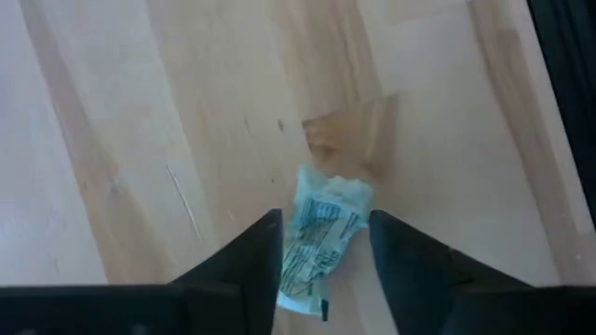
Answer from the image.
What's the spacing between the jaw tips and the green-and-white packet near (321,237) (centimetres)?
0.8 centimetres
